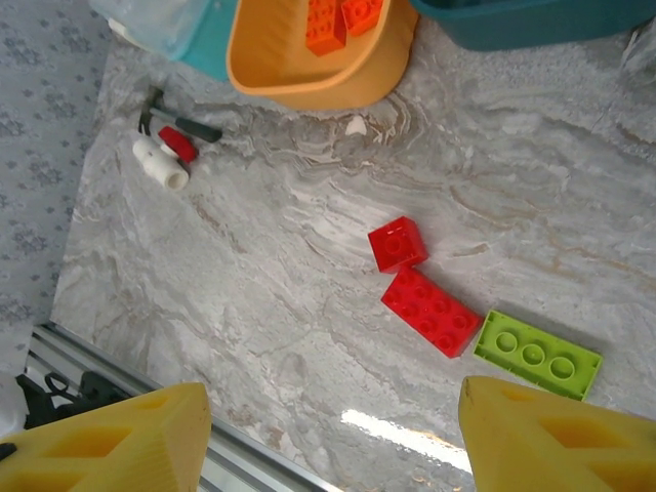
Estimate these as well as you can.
### If the hand keeps moving straight where it points, how far until the fingertips are level with the red lego at (420, 302), in inches? No need to be exact. Digits only.
6

### If the hand keeps moving straight where it points, how far until the fingertips are level with the orange bin at (272, 66), in inches? No need to be exact. Digits only.
14

### If the hand keeps moving straight where it points, how far until the fingertips are level with the lime green lego at (564, 368), in inches? No need to be exact. Digits only.
4

### If you want to line up with the lime green lego at (564, 368), is it a left or a right move?
right

### does the gripper need to shift right to line up with the orange bin at (272, 66)
Answer yes or no.
No

### Should the end effector go left or right so it's aligned with the red lego at (420, 302)?
right

